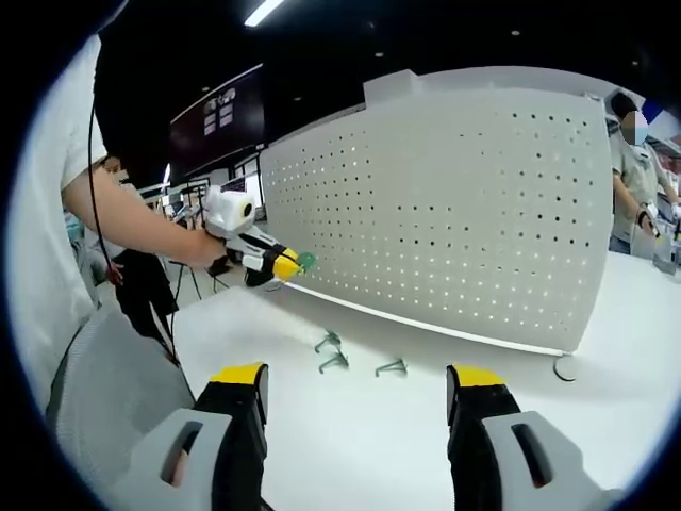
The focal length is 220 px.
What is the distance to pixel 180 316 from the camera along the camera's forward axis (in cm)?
46.5

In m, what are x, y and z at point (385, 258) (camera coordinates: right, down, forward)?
(0.054, -0.006, 0.379)

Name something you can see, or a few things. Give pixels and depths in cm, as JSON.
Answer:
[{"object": "pegboard", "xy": [469, 224], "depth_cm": 27.3}]

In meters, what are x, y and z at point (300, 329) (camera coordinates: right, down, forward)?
(-0.100, 0.129, 0.406)

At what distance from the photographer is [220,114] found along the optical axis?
60.3cm

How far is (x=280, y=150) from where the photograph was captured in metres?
0.461

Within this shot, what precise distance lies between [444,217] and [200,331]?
0.528m

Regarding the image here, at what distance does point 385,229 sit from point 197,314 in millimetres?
514

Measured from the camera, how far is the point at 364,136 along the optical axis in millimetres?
326

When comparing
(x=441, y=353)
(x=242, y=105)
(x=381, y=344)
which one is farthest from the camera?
(x=242, y=105)

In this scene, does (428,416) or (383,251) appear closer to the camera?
(428,416)

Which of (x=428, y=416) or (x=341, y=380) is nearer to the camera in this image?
(x=428, y=416)

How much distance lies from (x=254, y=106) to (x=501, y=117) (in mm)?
733

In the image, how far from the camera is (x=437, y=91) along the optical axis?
208.0cm

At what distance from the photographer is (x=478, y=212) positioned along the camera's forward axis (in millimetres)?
260

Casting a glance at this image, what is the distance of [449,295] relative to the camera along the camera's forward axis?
1.062 ft

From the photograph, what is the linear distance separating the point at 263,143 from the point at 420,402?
2.539 feet

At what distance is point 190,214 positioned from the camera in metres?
3.810
